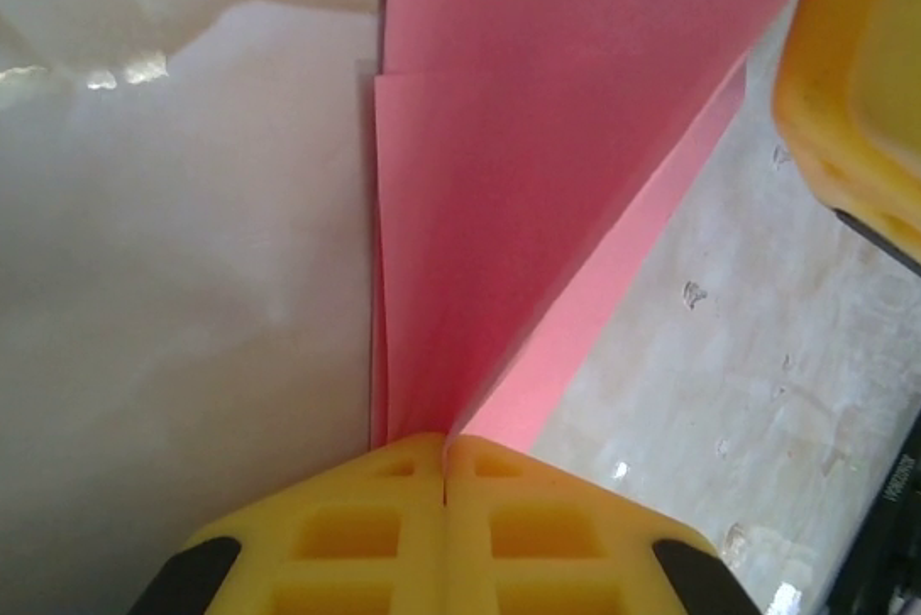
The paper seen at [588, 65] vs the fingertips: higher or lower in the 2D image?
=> In the 2D image, the paper seen at [588, 65] appears higher than the fingertips.
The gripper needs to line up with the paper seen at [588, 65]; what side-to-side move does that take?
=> Maybe 1.8cm right.
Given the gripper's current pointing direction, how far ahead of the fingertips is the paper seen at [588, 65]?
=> Looks like 1.8cm.
